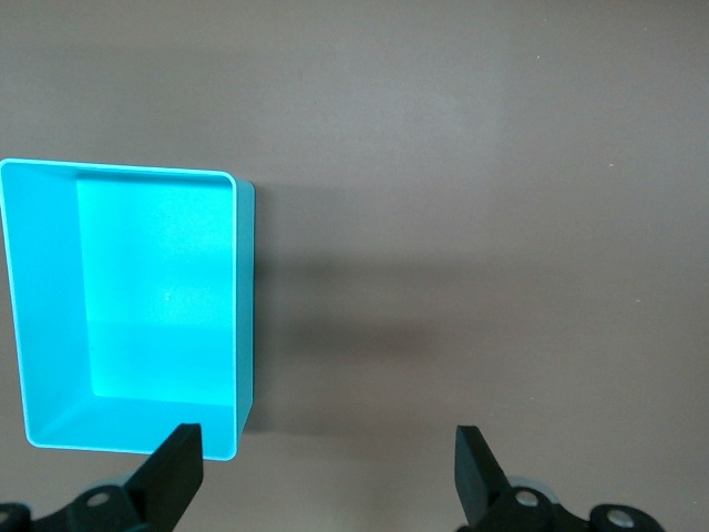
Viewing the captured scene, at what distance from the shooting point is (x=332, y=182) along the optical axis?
1.700 feet

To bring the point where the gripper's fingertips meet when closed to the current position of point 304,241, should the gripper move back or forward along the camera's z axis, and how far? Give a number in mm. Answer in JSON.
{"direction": "forward", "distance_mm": 369}

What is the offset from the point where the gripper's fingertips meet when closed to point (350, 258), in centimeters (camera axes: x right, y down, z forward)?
(0.1, -7.7, 37.3)

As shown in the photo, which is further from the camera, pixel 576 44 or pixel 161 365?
pixel 161 365

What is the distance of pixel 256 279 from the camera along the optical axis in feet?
1.790

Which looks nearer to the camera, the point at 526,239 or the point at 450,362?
the point at 526,239

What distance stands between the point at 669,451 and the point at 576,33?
552 millimetres

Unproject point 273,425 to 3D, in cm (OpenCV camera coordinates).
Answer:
(-11.7, 21.2, 58.9)

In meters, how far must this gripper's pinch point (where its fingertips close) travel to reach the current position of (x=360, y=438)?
0.458

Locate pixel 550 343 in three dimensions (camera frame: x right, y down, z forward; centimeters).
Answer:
(24.8, 9.3, 55.3)

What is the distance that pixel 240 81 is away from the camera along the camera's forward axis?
19.58 inches

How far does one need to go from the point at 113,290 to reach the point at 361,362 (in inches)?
13.19

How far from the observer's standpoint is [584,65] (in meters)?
0.483

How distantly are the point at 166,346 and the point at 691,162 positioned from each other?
68.8 cm

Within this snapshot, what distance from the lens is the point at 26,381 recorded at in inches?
18.42

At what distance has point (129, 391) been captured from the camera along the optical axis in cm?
58.1

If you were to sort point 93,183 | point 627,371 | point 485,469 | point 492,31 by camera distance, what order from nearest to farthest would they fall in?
point 485,469 < point 492,31 < point 93,183 < point 627,371

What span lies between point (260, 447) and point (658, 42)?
0.698m

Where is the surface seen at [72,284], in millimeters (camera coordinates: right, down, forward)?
(-355, 17, 529)

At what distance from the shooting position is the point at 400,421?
0.583m

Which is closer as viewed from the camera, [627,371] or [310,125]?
[310,125]

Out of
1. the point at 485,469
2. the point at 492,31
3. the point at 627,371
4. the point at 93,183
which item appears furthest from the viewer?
the point at 627,371

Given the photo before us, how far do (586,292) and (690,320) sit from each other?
0.141 metres

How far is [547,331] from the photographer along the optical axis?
55.0cm

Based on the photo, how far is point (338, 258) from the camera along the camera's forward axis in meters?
0.537

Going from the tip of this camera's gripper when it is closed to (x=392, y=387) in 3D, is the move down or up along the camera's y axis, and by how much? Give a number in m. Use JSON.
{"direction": "down", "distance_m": 0.093}

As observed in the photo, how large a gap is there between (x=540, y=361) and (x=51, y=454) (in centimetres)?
69.4
